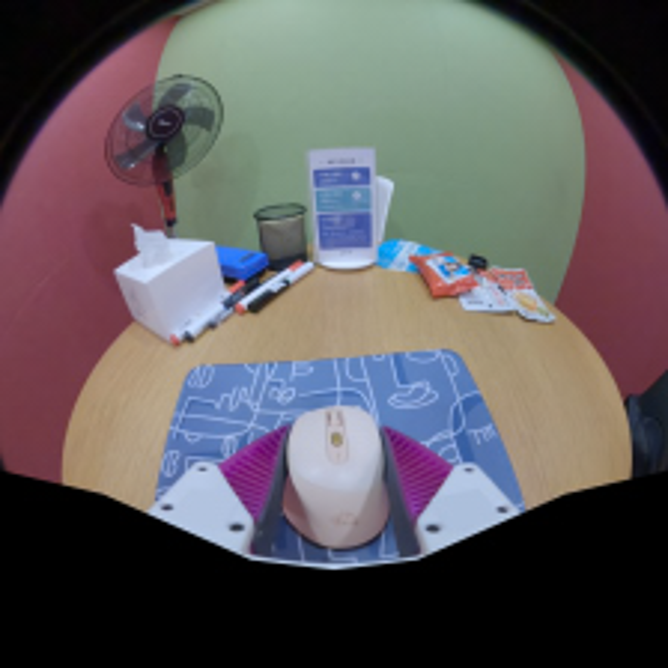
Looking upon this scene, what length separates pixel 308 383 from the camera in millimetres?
245

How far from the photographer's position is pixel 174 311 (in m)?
0.283

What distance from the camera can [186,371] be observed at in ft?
0.850

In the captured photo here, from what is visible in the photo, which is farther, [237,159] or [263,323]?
[237,159]

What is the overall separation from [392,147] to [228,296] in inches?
39.29

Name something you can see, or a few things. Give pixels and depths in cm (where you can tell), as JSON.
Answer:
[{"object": "round wooden worktop", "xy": [568, 374]}, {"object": "white standing card", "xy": [347, 210], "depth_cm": 37.4}, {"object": "grey mouse mat", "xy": [335, 398], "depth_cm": 23.2}, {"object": "dark mesh pen cup", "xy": [281, 231]}, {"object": "black desk fan", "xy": [162, 135]}, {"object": "white tissue box", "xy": [168, 287], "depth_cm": 26.5}]

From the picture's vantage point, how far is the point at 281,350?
0.286 m

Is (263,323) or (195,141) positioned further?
(195,141)

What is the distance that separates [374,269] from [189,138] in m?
0.805

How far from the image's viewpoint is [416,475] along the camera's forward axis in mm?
98

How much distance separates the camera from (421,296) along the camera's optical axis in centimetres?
36.7

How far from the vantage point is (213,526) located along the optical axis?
0.194 ft

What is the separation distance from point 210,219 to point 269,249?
3.422ft

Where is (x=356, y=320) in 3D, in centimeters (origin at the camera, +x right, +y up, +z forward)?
(2.7, 1.6, 32.5)

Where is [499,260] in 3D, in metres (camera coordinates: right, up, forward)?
(0.881, 0.386, 1.152)

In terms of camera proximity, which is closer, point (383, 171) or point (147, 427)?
point (147, 427)

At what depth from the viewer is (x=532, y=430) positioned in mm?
189

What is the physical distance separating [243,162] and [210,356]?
3.642 feet
